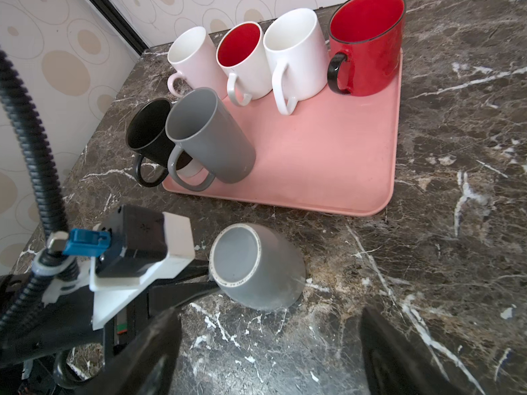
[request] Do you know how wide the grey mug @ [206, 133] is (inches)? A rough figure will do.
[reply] approximately 4 in
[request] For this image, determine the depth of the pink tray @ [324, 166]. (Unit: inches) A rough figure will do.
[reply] approximately 12 in
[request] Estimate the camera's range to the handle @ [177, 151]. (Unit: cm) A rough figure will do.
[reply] approximately 28 cm
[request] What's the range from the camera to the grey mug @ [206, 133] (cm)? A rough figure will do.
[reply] approximately 27 cm
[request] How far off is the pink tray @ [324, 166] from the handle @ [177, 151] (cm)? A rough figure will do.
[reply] approximately 19 cm
